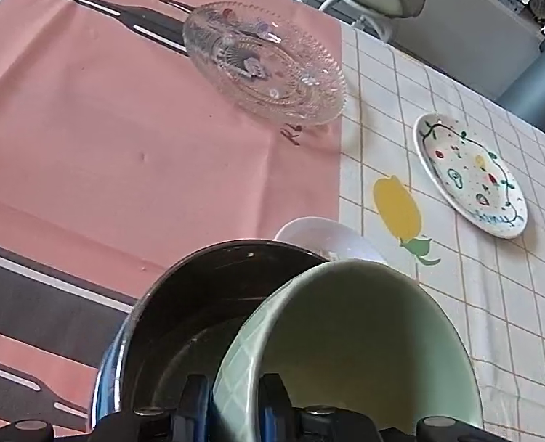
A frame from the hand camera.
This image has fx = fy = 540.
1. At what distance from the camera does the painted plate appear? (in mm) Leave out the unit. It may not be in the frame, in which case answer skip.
511
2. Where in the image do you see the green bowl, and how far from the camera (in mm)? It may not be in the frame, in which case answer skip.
(x=354, y=348), 188 millimetres
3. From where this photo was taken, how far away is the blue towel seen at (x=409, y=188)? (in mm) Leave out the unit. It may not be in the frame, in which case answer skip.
skip
